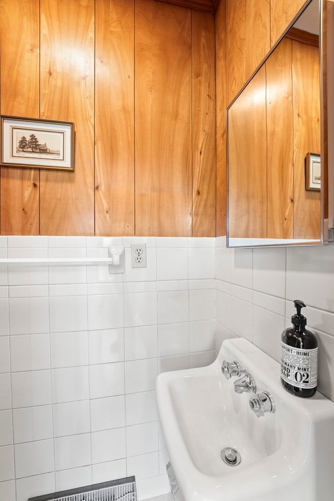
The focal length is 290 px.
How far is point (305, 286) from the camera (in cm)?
66.8
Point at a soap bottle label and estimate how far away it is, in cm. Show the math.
Pixel: (299, 366)
Endpoints: (282, 341), (313, 387)
Span in the image = sqrt((313 - 282)**2 + (387 - 341)**2) = 55 px
Physical span ~ 11.4 cm
Depth = focal length * physical span / span in the image = 290 * 11.4 / 55 = 60.1 cm
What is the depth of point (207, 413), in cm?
83.6
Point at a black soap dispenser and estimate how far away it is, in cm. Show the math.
Pixel: (298, 357)
Endpoints: (296, 299), (300, 395)
Span in the image = sqrt((300 - 296)**2 + (395 - 299)**2) = 96 px
Physical span ~ 20.1 cm
Depth = focal length * physical span / span in the image = 290 * 20.1 / 96 = 60.7 cm
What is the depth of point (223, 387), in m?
0.875
